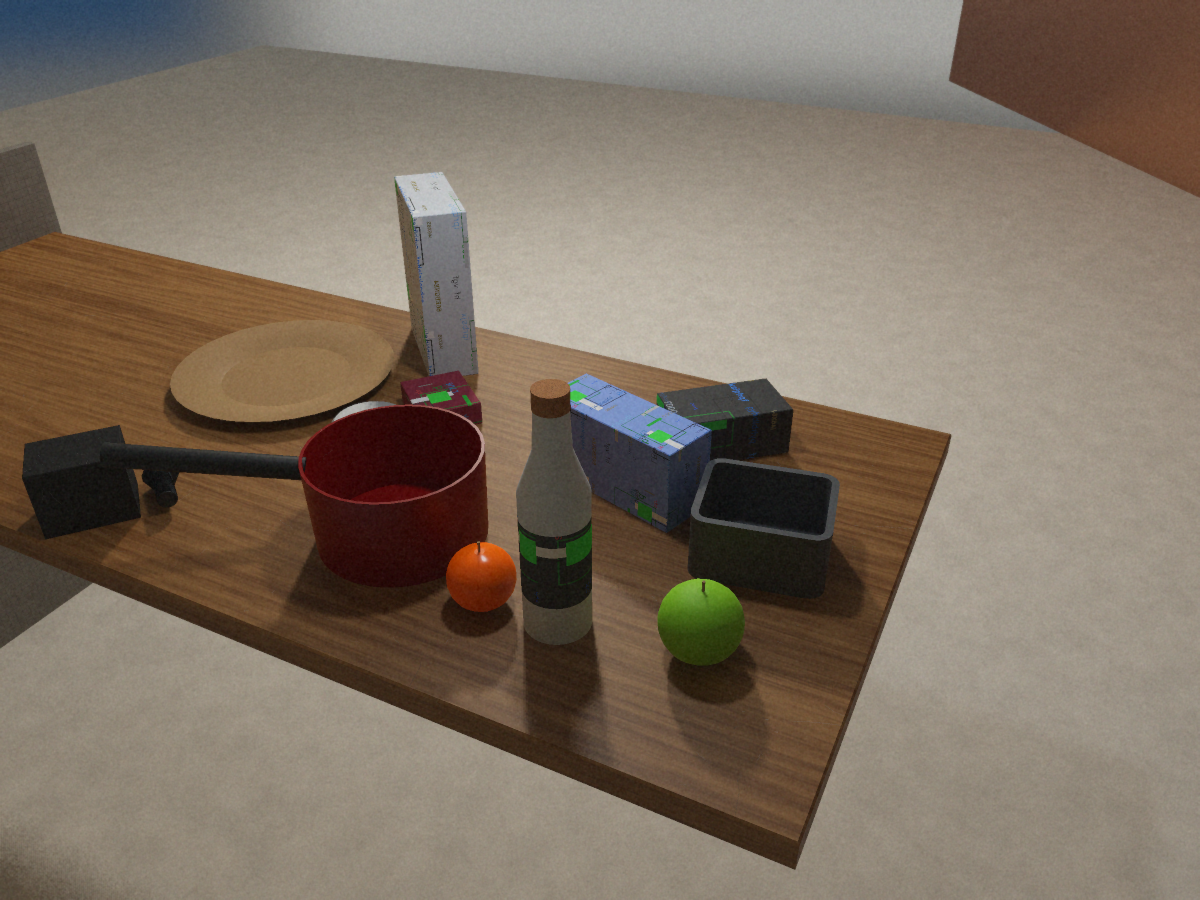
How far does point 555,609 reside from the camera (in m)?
0.815

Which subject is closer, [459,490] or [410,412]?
[459,490]

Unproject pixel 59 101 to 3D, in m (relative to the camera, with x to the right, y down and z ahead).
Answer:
(-2.805, -1.809, 5.139)

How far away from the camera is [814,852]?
1.417 metres

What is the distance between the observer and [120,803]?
1489mm

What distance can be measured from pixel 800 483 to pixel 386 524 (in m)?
0.386

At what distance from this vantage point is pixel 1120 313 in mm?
2940

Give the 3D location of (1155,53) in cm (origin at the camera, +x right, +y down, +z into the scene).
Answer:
(222.6, -158.9, 396.8)

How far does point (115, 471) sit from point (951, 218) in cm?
331.8

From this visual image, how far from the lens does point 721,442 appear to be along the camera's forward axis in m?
1.056

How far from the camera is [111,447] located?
86.9 cm

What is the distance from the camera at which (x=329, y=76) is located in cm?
561.7

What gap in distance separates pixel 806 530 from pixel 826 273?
7.830 feet

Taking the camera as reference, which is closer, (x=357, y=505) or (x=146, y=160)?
(x=357, y=505)

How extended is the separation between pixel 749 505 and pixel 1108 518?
1.452 metres

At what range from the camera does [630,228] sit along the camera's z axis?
355.0 centimetres

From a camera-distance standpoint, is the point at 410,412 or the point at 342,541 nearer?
the point at 342,541
